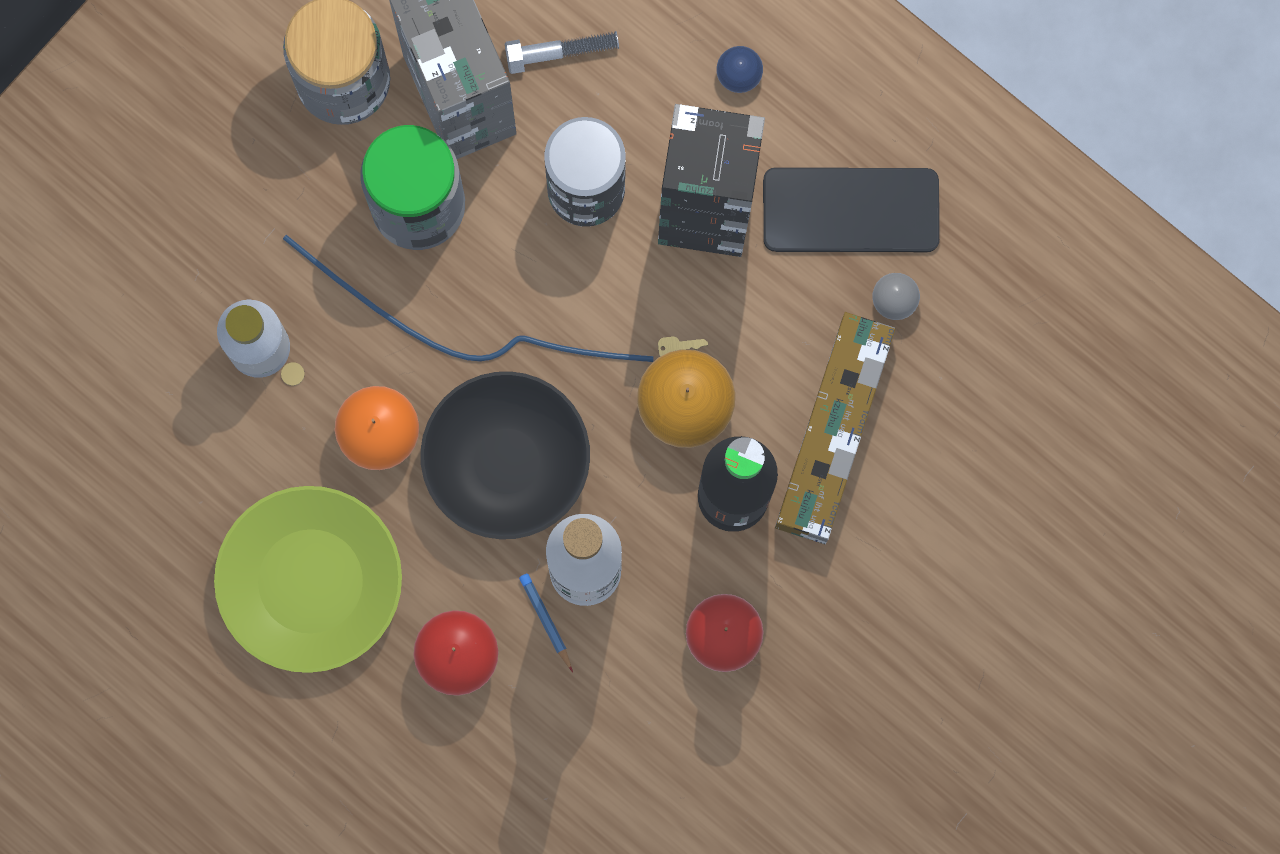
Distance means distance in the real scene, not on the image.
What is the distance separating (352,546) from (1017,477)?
56.0cm

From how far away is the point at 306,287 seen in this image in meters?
2.578

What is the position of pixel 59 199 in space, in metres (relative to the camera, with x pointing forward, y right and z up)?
(2.587, -0.494, 0.193)

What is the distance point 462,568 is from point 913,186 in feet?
1.644

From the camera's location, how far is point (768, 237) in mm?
2579

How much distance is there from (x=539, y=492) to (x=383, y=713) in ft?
0.737

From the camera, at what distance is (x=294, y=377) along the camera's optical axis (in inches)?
100.93

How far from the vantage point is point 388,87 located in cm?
259.4

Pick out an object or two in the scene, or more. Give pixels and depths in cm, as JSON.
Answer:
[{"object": "box", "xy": [835, 428], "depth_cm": 252.5}, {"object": "key", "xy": [677, 345], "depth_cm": 256.9}]

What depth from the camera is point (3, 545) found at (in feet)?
8.339

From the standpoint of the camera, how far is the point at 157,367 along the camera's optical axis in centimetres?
256.6

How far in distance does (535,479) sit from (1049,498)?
0.432 m

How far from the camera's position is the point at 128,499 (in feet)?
8.361

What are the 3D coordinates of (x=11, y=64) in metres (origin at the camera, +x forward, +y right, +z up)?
(2.620, -0.541, 0.312)

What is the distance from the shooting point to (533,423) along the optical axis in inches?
100.64
